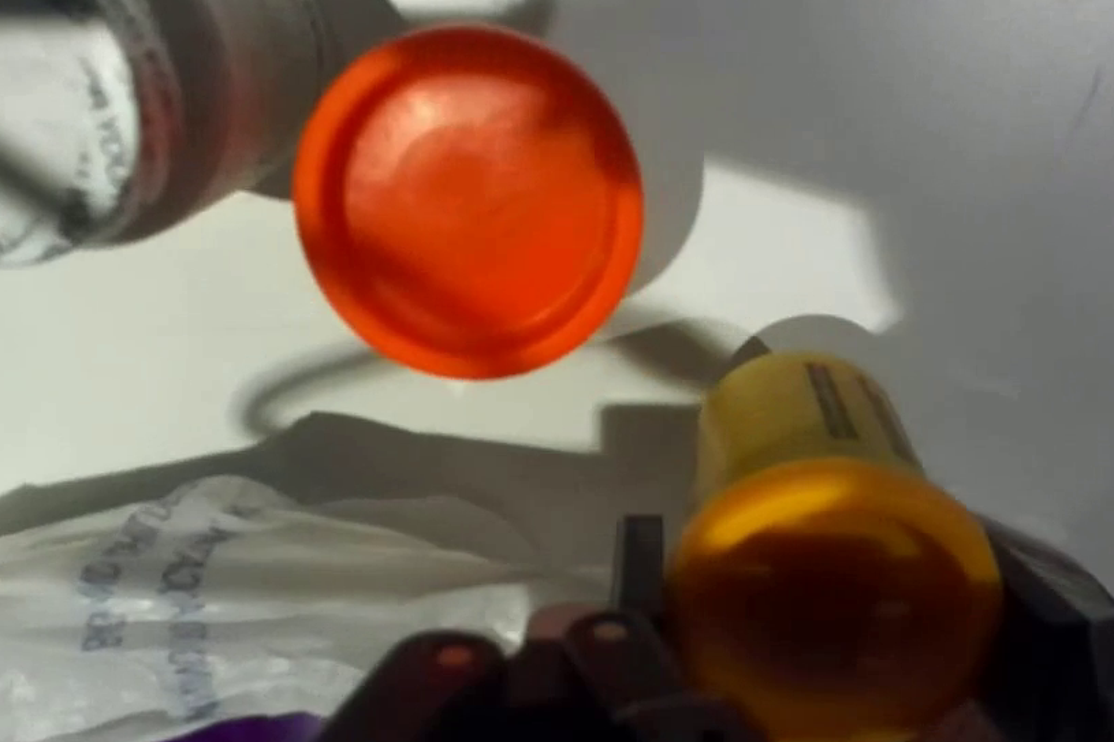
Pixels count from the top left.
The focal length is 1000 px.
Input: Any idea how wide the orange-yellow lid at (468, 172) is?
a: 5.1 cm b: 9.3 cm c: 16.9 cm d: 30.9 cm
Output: a
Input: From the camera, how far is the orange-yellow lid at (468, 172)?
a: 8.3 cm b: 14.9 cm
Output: b
